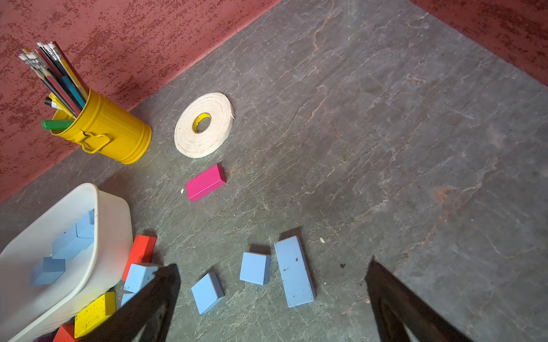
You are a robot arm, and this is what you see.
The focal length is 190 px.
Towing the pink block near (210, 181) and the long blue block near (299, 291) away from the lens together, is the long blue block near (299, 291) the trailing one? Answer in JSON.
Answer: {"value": "yes"}
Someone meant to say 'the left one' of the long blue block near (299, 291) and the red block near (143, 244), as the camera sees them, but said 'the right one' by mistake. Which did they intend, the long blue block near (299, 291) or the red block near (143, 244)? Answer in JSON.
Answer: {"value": "the red block"}
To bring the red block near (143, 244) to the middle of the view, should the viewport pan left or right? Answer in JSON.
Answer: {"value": "left"}
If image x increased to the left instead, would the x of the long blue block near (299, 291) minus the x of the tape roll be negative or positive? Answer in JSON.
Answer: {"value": "negative"}
